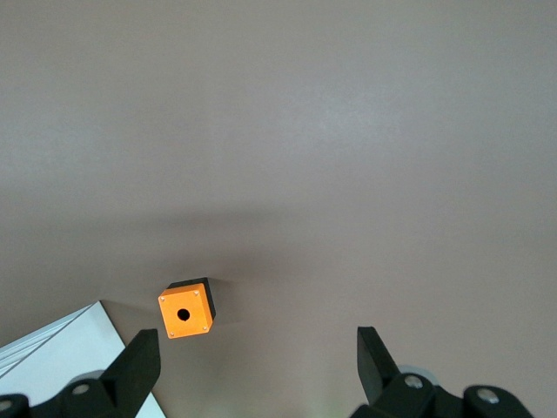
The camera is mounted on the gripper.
How far back from the lens is the orange box at column 185, row 309?
Answer: 57.3 cm
Tell me the distance from the viewpoint to the point at column 123, row 145.
Answer: 58.6 cm
Depth reading at the point at column 17, row 125?
Answer: 58.3 cm
